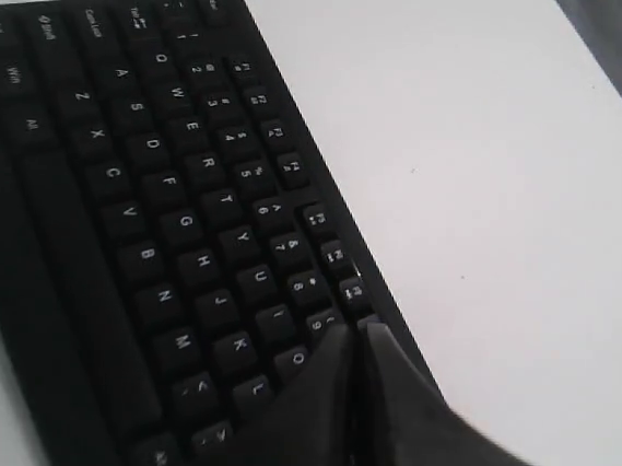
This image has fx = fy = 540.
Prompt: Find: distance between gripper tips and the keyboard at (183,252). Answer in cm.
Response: Around 12.3 cm

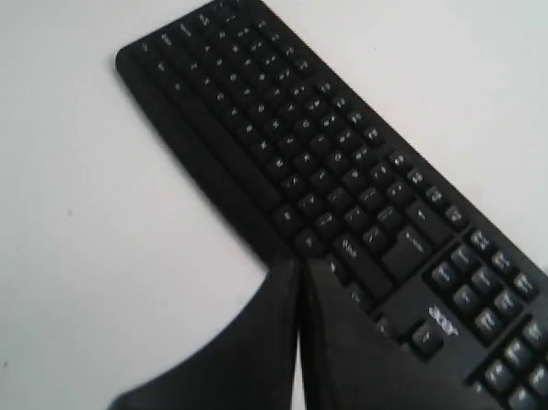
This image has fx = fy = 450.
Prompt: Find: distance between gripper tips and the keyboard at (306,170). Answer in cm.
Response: Around 22.5 cm

